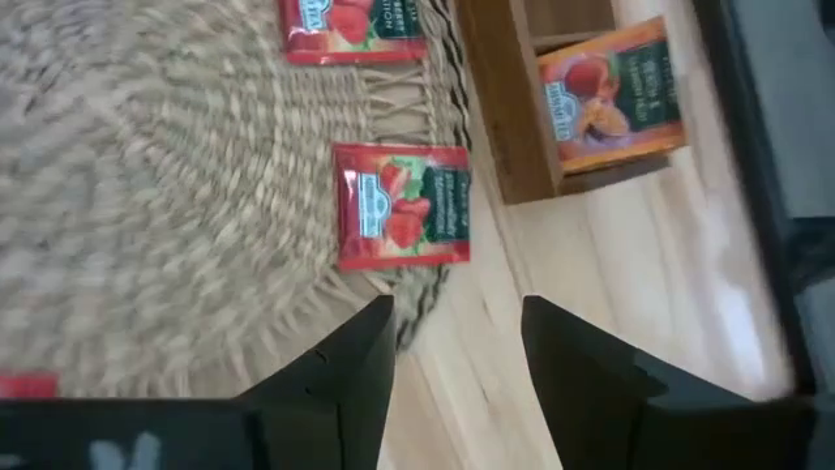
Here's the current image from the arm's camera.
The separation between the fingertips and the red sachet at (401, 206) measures 0.126 meters.
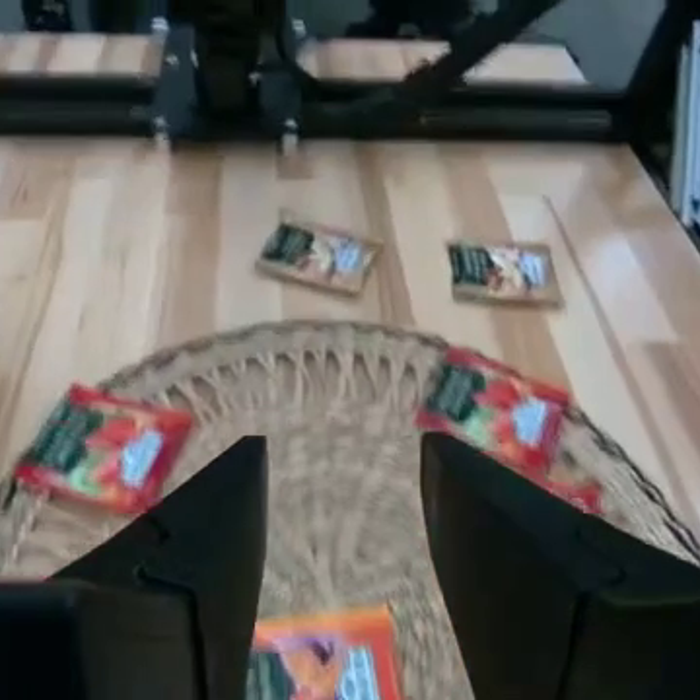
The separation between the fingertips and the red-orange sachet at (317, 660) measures 0.209 meters.
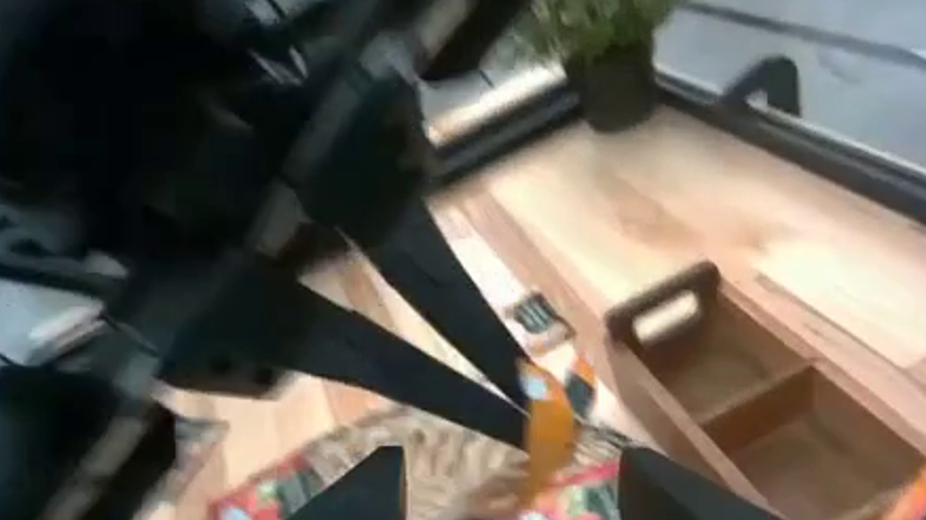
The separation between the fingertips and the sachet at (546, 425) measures 0.025 meters.
